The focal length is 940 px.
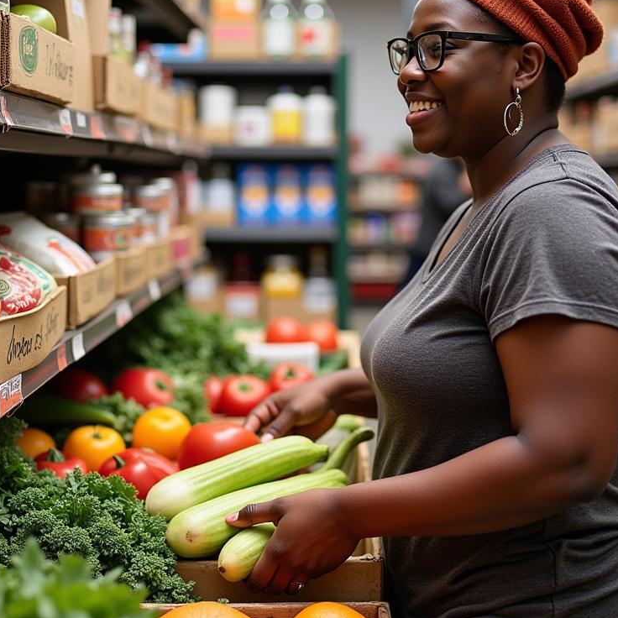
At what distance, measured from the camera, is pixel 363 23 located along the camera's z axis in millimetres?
13282

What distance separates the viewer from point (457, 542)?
154 cm

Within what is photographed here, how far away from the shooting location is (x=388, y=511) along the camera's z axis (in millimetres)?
1423

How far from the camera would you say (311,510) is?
4.89ft

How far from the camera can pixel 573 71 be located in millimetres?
1645

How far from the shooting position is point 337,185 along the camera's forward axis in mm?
5943

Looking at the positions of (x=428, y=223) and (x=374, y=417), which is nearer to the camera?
(x=374, y=417)

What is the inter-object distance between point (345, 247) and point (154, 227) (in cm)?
294

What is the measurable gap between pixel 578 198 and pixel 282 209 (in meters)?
4.64

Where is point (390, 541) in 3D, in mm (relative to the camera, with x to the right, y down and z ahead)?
(153, 435, 1757)

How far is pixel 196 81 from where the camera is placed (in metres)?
6.32

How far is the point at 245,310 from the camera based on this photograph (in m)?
5.90

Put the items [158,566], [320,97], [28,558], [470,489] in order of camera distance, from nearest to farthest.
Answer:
[28,558] → [470,489] → [158,566] → [320,97]

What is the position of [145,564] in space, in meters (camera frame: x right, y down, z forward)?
(-0.28, 0.44, 1.62)

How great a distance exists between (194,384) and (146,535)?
1.38 metres

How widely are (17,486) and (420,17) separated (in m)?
1.10

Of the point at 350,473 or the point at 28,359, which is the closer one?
the point at 28,359

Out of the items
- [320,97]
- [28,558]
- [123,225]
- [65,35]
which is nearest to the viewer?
[28,558]

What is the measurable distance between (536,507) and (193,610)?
553 millimetres

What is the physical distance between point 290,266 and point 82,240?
3583 millimetres

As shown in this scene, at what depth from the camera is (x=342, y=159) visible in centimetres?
588

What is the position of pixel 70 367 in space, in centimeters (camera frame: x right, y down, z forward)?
(-74, 18, 291)
